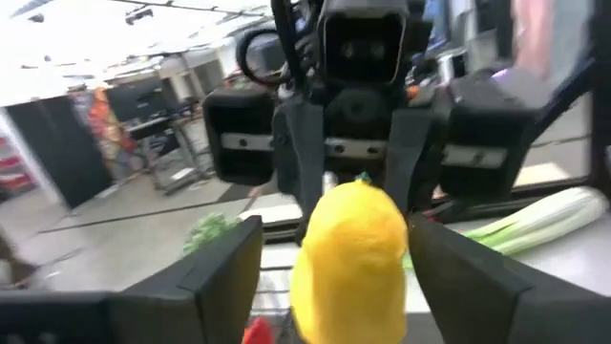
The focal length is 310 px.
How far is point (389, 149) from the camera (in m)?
0.151
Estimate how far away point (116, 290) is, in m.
2.288
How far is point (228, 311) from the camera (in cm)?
7.4
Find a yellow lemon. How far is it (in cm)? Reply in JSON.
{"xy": [348, 275], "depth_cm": 10.0}
